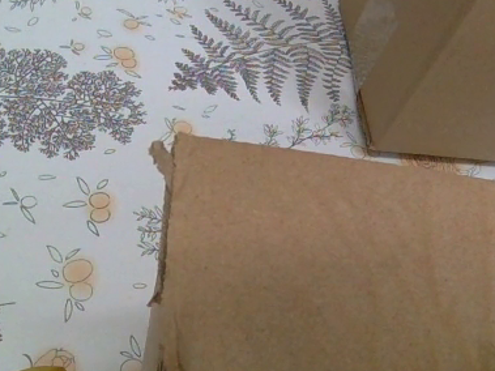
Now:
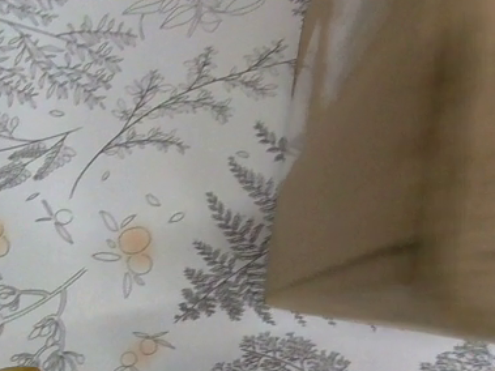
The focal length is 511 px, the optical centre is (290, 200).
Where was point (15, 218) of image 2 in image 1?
out of view
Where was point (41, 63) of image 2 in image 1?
out of view
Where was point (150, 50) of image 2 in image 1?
out of view
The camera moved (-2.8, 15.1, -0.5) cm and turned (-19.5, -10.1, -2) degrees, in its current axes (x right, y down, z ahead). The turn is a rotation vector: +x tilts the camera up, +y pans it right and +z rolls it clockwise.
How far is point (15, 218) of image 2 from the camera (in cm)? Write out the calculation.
Match in image 1: out of view, so can't triangulate
Depth by eye ~ 20.7 cm
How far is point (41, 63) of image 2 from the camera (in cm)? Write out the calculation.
Match in image 1: out of view, so can't triangulate
Depth by eye ~ 21.7 cm
